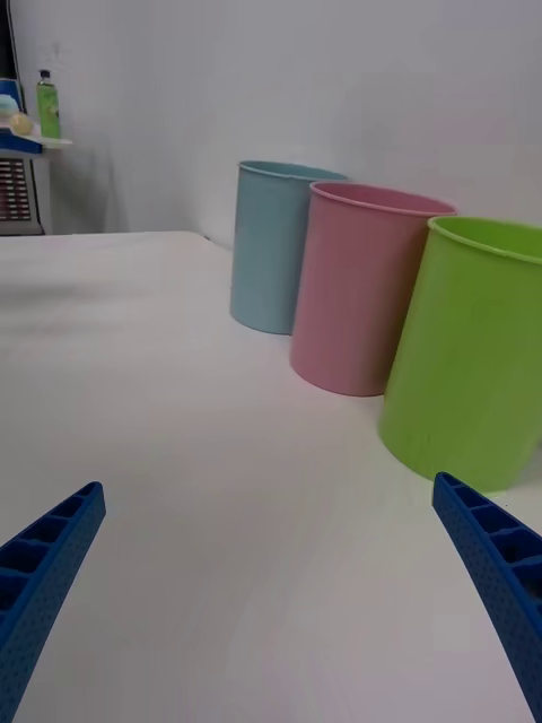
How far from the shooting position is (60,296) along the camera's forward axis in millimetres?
688

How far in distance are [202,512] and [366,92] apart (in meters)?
0.584

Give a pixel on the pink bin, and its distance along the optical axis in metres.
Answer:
[359,287], 0.468 metres

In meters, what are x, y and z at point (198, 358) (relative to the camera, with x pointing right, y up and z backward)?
(-0.088, 0.008, -0.571)

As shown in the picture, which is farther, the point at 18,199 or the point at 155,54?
the point at 18,199

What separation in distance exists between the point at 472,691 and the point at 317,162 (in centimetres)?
69.0

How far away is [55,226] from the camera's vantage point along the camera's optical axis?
2702 mm

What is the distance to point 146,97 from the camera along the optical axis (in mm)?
1239

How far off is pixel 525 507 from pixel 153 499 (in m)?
0.335

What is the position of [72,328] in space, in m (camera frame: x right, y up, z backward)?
(-0.264, 0.050, -0.604)

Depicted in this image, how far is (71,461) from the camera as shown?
38.8 centimetres

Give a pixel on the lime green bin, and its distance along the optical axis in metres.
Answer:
(474, 350), 0.358 metres

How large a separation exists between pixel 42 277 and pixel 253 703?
70.7 centimetres

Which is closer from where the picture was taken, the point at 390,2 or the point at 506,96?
the point at 506,96

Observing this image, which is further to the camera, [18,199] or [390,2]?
[18,199]

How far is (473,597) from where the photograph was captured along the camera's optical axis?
31.9cm

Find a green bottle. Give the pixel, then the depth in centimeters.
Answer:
(46, 106), 149.1 centimeters

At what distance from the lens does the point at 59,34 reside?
6.134 ft

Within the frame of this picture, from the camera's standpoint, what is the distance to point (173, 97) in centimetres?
109.8

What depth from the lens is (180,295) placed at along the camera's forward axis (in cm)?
74.8
